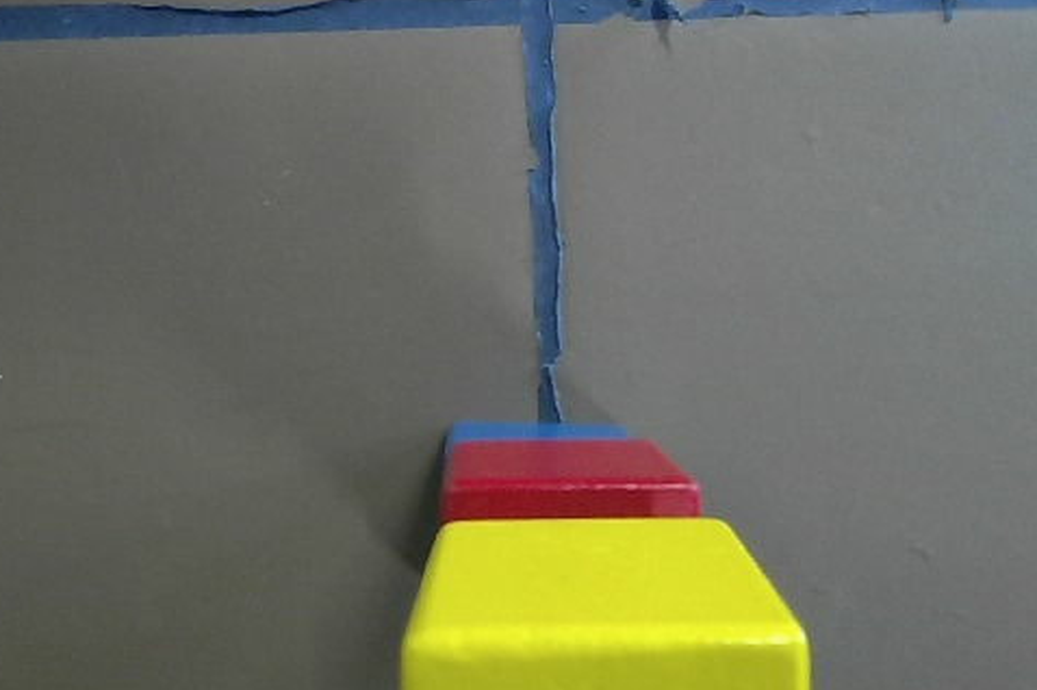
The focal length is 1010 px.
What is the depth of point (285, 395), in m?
0.29
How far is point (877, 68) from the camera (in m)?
0.30
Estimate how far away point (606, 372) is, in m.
0.29
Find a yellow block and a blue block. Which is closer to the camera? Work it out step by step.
Yellow block: at (636, 630), depth ~ 13.9 cm
Blue block: at (467, 432), depth ~ 27.6 cm
Comparison: 13.9 < 27.6
Closer: yellow block
